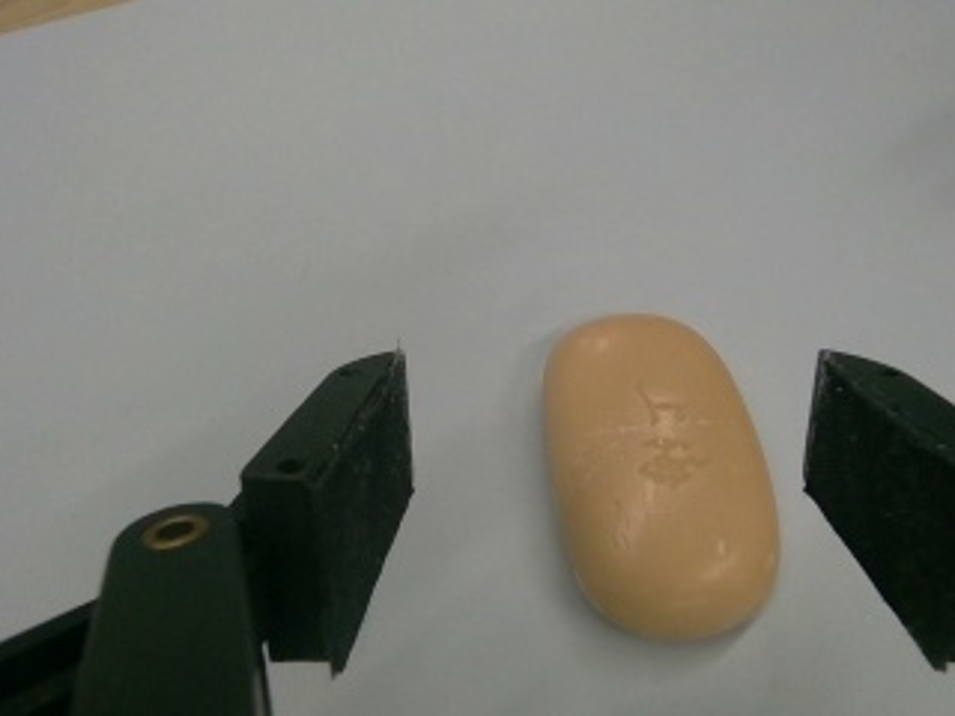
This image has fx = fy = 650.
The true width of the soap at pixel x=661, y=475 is 6 cm.
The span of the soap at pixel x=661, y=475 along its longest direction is 9 cm.
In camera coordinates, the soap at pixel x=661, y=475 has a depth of 16 cm.
